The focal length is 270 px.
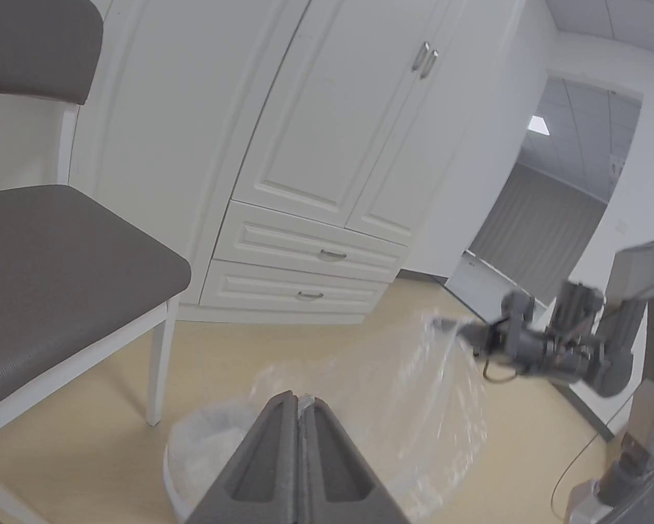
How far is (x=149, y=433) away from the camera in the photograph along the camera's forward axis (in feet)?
1.485

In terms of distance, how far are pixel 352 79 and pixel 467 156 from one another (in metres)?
1.619

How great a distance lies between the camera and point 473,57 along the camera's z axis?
76.2 centimetres

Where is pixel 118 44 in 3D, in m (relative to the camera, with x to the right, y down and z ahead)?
(-0.403, -0.442, 0.345)

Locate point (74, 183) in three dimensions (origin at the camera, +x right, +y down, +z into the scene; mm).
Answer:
(-564, -180, 436)

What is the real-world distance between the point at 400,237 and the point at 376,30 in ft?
2.402

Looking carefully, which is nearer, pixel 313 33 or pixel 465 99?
pixel 313 33

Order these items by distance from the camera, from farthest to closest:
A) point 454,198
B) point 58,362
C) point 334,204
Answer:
point 454,198, point 334,204, point 58,362

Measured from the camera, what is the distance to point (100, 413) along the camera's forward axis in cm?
41.8

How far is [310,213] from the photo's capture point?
2.644ft

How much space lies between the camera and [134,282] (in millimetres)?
261

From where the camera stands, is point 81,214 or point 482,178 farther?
point 482,178

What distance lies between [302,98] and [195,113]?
0.262 meters

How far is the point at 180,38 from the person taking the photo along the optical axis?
15.83 inches

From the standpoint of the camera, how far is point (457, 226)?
2290 millimetres

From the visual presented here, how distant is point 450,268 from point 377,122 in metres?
2.244

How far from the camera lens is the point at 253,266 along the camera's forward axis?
0.811 meters

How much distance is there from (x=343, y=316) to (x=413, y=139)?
2.521ft

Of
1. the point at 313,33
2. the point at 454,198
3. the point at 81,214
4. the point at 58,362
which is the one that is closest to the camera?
the point at 58,362

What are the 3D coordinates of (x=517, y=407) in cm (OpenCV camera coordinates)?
(105.6, 77.9, 120.2)

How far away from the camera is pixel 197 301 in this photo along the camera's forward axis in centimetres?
77.8

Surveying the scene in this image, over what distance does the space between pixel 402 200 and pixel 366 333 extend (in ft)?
2.091

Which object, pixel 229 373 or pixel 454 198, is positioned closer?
pixel 229 373
